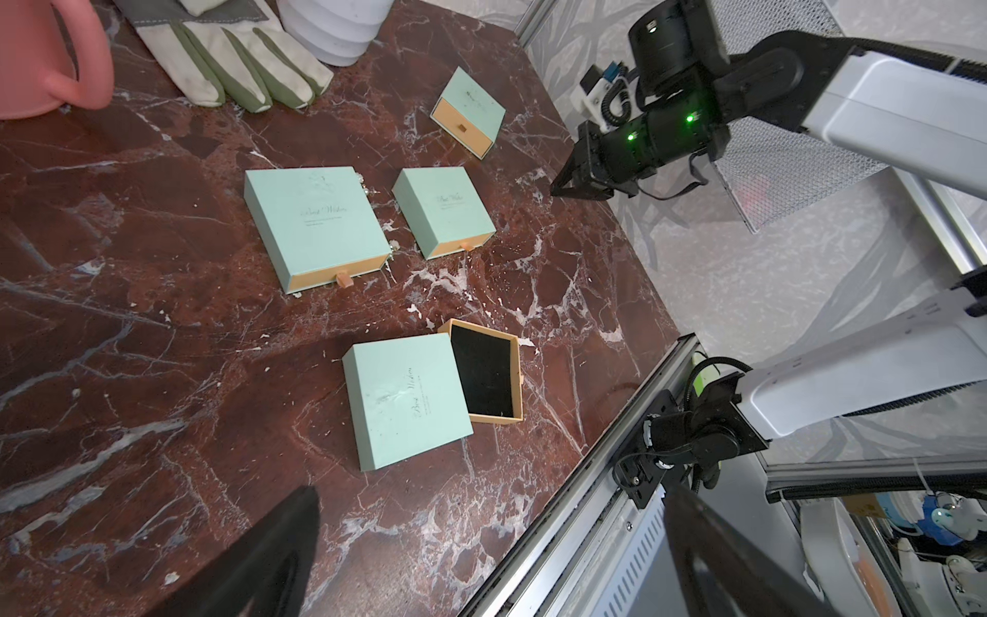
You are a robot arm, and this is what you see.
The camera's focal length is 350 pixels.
Prompt: how much further forward from the gripper tips to the mint-green jewelry box at pixel (402, 374)
(Unit: millimeters)
Response: 177 millimetres.

Prompt: Along the approach axis only, how far from the fingertips to the marble at pixel (176, 410) in millimeters?
Response: Roughly 116 millimetres ahead of the tips.

Prompt: How far apart sideways are the gripper tips and the marble at pixel (176, 410), and in what direction in millimeters?
Response: For the marble at pixel (176, 410): 212 millimetres left.

Prompt: State whether the mint-green jewelry box at pixel (402, 374) appears left or right of the gripper.
Response: Left, I think.

